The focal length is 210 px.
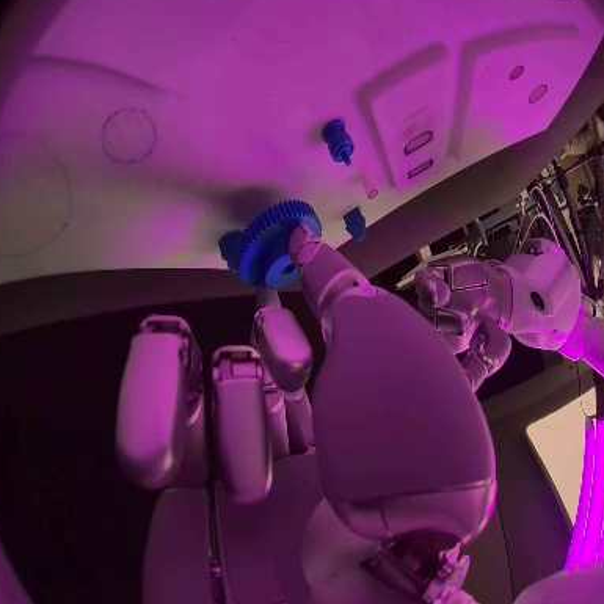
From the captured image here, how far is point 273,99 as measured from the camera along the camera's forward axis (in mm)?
81

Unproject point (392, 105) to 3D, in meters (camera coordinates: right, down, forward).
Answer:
(0.047, -0.088, 0.092)

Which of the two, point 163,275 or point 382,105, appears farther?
point 163,275

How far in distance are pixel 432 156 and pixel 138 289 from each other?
0.270 m

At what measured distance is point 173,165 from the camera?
8.6 centimetres

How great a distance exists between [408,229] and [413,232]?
41 millimetres

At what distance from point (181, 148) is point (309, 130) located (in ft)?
0.217

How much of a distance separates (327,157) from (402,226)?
0.244 meters

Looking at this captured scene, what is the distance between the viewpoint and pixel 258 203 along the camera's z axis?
14.3 centimetres

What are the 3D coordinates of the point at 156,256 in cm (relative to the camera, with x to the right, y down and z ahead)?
(-10.6, -2.8, 13.4)

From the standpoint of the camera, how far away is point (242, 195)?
5.10 inches

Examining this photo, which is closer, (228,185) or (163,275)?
(228,185)

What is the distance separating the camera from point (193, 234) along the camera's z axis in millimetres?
138

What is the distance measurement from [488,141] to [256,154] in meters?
0.215

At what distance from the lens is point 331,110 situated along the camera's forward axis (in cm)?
9.5

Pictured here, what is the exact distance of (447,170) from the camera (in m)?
0.180

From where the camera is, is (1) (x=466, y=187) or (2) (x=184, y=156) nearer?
(2) (x=184, y=156)

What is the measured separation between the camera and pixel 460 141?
0.431ft

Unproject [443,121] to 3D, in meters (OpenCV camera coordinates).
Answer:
(0.093, -0.103, 0.108)

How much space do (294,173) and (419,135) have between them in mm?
90

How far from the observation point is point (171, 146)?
7.7 centimetres

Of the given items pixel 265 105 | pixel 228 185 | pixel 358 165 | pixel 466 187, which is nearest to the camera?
pixel 265 105

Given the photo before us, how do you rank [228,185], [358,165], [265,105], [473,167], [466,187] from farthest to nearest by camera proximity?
[466,187] > [473,167] > [358,165] > [228,185] > [265,105]
